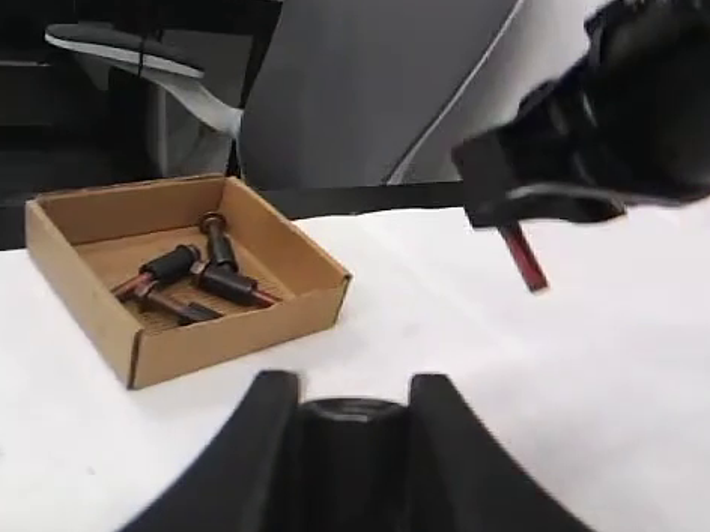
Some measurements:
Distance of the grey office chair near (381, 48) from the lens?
40.2 in.
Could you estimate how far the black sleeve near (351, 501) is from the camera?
4.0 in.
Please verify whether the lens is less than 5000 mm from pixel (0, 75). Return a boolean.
True
